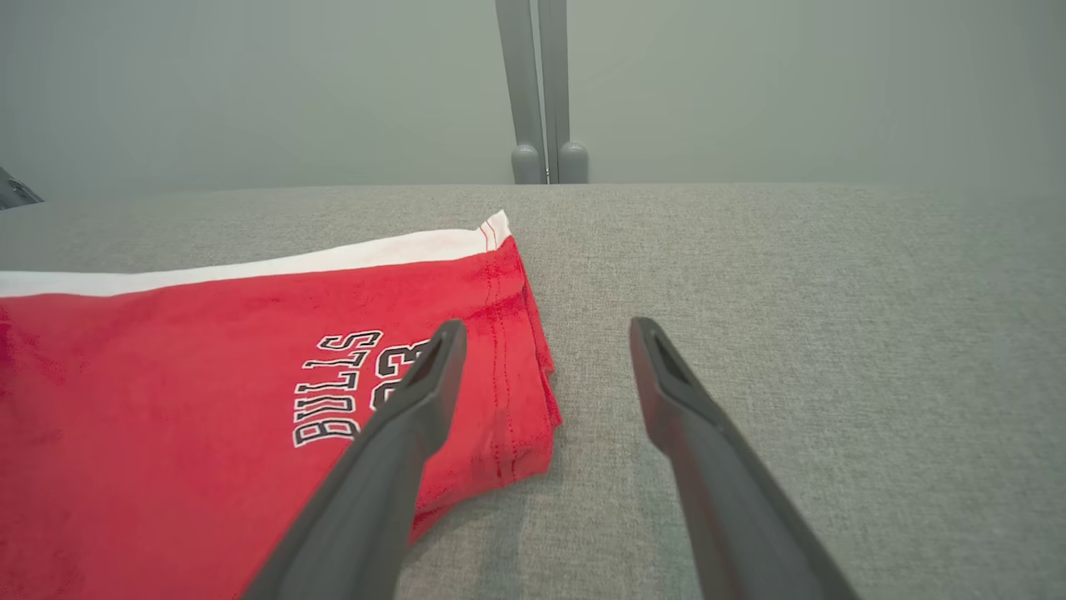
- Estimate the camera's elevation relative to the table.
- It's 6.3 in up.
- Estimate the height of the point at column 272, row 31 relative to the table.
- Its height is 1.9 in.
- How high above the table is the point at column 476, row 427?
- It's 0.7 in up.
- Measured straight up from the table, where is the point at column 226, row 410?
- It's 0.7 in up.
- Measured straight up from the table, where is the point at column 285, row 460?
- Its height is 0.7 in.
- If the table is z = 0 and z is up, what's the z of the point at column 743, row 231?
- It's 0.0 in up.
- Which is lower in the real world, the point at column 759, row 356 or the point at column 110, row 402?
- The point at column 759, row 356 is lower.
